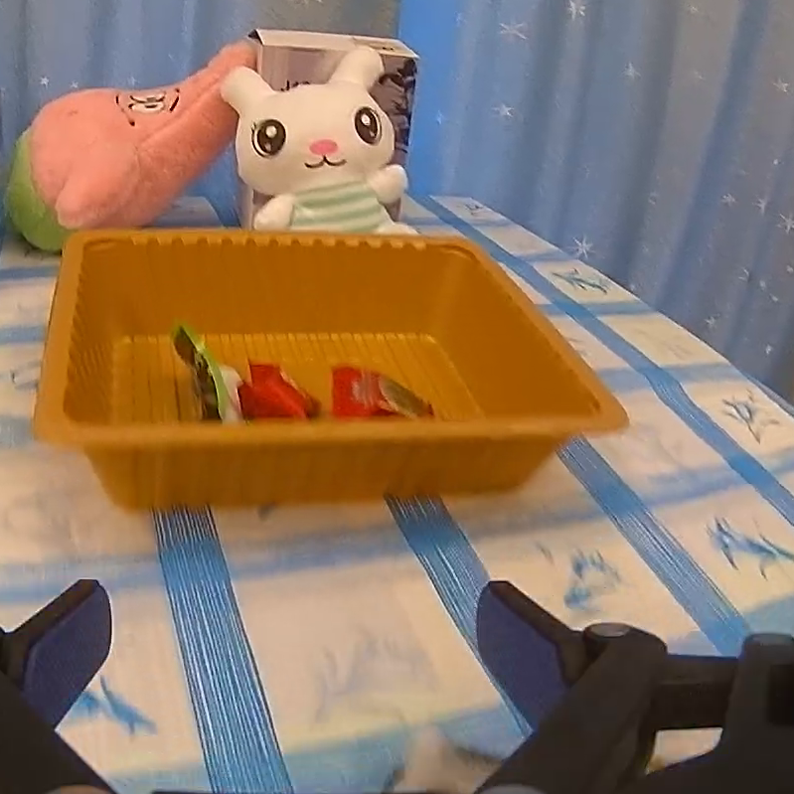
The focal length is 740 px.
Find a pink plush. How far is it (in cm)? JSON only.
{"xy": [107, 158], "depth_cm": 55.1}
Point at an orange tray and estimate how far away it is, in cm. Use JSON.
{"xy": [422, 311], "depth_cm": 50.8}
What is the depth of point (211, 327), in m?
0.484
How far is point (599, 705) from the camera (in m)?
0.075
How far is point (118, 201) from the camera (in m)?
0.550
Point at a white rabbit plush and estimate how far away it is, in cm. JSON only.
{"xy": [312, 145], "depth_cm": 53.3}
